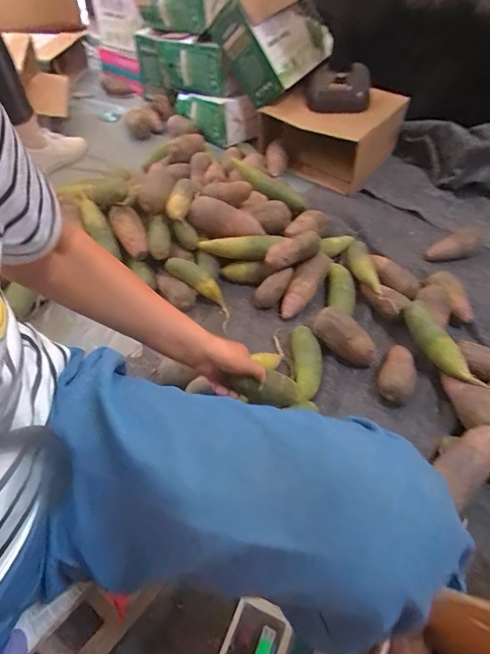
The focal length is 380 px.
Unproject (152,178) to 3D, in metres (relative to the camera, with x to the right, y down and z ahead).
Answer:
(-0.247, -0.397, 1.026)

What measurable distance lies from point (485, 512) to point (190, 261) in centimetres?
74.0

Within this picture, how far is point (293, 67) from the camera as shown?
49.11 inches

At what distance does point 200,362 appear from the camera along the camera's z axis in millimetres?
502

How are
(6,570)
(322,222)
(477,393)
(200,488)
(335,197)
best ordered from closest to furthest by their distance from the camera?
1. (200,488)
2. (6,570)
3. (477,393)
4. (322,222)
5. (335,197)

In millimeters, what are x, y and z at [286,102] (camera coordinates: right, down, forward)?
(137, -735, 1258)

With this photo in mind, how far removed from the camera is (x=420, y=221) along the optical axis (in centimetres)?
116.8

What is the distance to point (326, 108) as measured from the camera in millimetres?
1212

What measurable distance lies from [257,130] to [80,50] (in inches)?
44.56

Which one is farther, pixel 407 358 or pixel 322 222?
pixel 322 222

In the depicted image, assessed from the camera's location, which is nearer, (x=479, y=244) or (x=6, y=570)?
(x=6, y=570)

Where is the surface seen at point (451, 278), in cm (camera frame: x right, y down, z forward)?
(48.0, -11.2, 89.1)

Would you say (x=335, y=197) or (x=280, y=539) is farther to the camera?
(x=335, y=197)

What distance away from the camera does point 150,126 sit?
1469 millimetres

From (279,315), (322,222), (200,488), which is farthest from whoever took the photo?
(322,222)

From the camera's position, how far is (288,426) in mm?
229

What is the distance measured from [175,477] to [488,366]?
2.472 feet

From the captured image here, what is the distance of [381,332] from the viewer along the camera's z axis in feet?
2.909

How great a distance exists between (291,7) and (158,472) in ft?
4.893

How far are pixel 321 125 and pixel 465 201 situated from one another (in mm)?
511

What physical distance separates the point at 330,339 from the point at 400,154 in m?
1.000

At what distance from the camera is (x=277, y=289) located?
87.4 cm

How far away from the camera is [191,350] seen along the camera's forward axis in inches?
19.20
